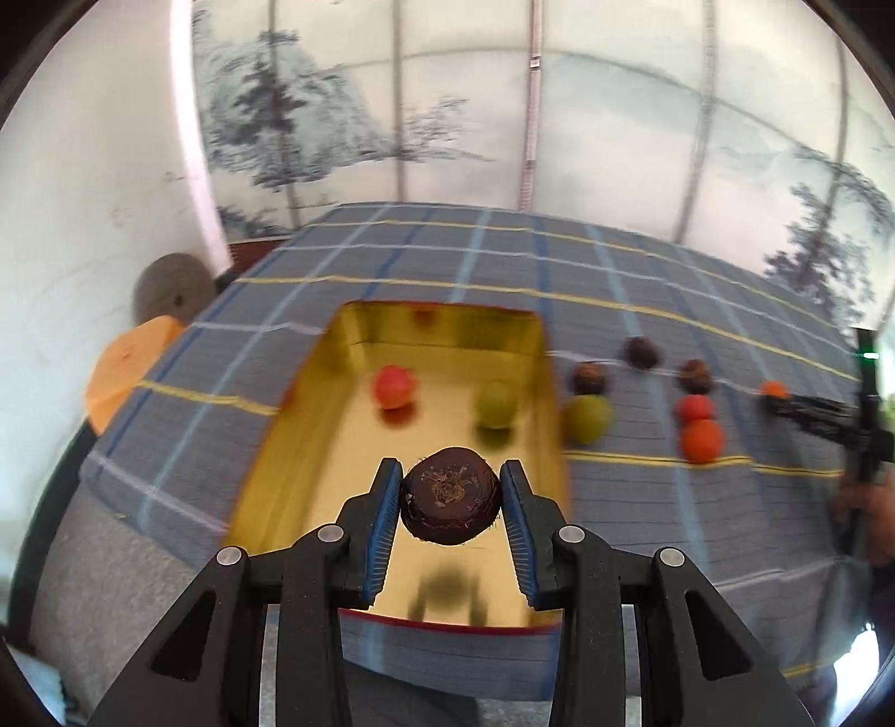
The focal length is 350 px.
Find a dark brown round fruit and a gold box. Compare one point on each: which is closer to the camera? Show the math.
Dark brown round fruit: at (451, 495), depth ~ 10.1 cm
Gold box: at (291, 425), depth ~ 21.8 cm
Comparison: 10.1 < 21.8
Answer: dark brown round fruit
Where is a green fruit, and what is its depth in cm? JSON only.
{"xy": [495, 404], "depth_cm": 23.6}
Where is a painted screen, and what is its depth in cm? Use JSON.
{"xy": [504, 112], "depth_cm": 73.9}
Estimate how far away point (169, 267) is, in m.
1.081
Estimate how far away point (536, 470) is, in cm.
22.9
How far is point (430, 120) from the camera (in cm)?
86.9
